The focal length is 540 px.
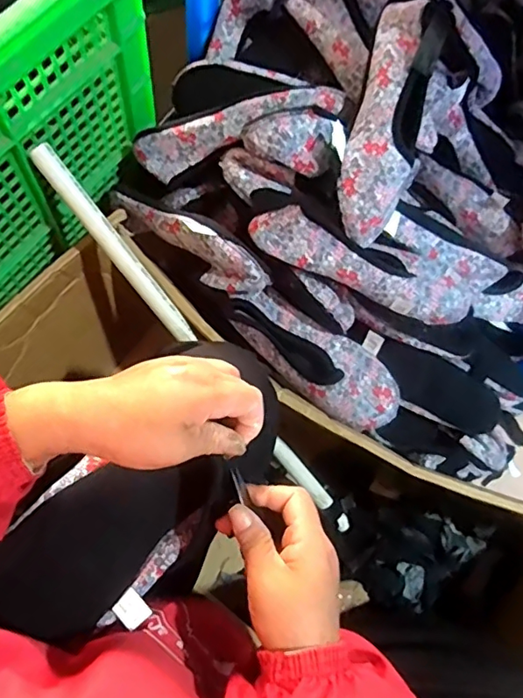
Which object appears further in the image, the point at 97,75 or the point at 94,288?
the point at 94,288

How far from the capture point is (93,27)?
0.56m

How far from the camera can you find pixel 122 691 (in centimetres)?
27.7

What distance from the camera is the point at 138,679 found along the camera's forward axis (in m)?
0.30

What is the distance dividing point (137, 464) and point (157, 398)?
0.149 feet

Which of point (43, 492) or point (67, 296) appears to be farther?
point (67, 296)

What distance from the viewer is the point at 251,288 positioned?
0.61 metres

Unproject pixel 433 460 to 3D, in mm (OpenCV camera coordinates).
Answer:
(226, 149, 718)

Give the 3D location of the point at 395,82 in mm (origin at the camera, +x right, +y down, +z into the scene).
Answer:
(133, -263, 587)

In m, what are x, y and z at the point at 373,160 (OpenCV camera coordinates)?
(0.110, -0.184, 0.571)

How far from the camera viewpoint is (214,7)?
28.09 inches

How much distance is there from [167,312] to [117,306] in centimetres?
15.6

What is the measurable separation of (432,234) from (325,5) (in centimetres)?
30.3

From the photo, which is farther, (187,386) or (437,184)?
(437,184)

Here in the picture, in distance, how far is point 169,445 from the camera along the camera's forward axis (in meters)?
0.34

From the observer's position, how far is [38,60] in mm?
519

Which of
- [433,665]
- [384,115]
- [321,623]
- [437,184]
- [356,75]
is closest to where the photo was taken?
[321,623]

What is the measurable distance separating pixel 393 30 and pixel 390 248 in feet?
0.72

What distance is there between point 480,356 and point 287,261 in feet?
1.11

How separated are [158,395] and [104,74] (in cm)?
43.4

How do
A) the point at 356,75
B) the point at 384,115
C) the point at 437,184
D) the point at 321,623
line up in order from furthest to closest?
the point at 437,184
the point at 356,75
the point at 384,115
the point at 321,623

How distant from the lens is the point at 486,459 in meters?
0.76

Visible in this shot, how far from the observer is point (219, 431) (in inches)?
14.53
